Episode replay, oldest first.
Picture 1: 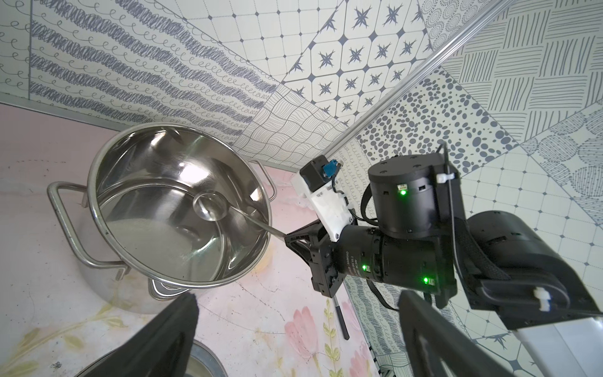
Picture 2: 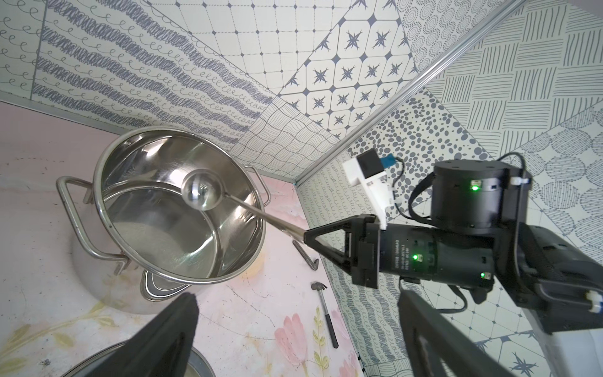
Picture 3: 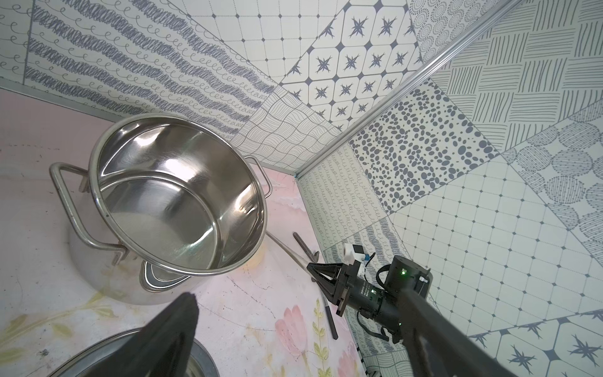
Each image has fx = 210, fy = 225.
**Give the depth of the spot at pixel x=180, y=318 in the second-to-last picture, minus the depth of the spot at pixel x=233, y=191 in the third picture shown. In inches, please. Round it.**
-16

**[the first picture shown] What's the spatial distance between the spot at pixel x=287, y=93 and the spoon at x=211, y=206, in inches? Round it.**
14

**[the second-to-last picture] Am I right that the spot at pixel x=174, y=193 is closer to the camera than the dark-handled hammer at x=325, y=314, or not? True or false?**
true

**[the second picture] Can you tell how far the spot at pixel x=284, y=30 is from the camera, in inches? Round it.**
19

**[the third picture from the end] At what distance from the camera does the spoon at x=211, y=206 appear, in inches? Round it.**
20

